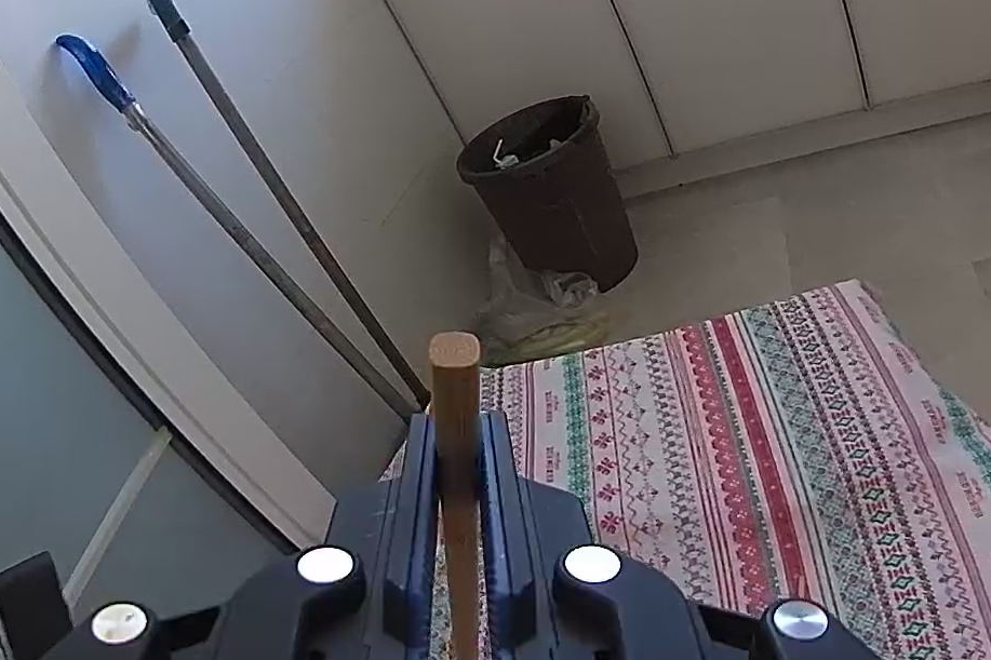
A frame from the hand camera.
The dark trash bin located at (558, 205) width, in mm? A rough figure will do. Just the number. 211
At what distance from the camera does the dark trash bin located at (558, 205) appear, in mm? A rough figure will do. Just the number. 1060
